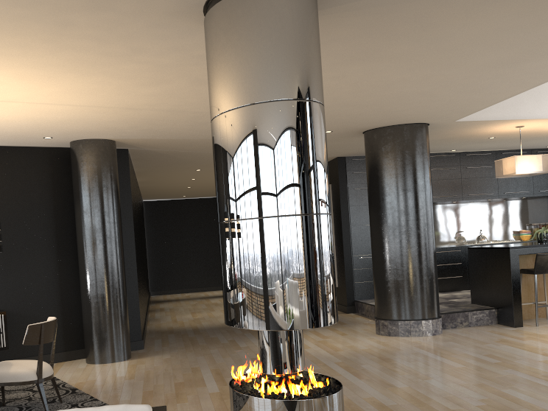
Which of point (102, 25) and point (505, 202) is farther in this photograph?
point (505, 202)

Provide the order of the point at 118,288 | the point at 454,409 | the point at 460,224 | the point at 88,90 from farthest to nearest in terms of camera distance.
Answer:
the point at 460,224 > the point at 118,288 > the point at 88,90 > the point at 454,409

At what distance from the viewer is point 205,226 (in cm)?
1906

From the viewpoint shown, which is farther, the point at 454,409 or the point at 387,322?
the point at 387,322

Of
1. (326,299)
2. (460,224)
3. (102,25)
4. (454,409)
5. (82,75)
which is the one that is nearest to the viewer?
(326,299)

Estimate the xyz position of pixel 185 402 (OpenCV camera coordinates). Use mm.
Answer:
(-770, 1722, 5605)

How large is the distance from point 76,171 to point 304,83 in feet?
17.3

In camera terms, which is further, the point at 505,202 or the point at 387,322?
the point at 505,202

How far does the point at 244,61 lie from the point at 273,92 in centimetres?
24

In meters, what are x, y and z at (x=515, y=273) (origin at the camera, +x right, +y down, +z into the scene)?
(3.18, 0.89, 8.42)

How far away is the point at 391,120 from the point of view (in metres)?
8.04

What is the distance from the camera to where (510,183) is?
1187 centimetres

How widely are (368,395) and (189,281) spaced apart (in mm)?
13879

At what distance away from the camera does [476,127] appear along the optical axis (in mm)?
8995

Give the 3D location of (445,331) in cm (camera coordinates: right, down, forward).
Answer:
(229, 167, 852)

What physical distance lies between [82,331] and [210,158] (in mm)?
3518

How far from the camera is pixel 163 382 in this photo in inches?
256

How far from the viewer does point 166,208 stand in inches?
744

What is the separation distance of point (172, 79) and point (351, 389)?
3064mm

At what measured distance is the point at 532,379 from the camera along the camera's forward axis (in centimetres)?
551

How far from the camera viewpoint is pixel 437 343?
7.61 meters

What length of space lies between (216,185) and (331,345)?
4.77 m

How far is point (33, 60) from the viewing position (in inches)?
185
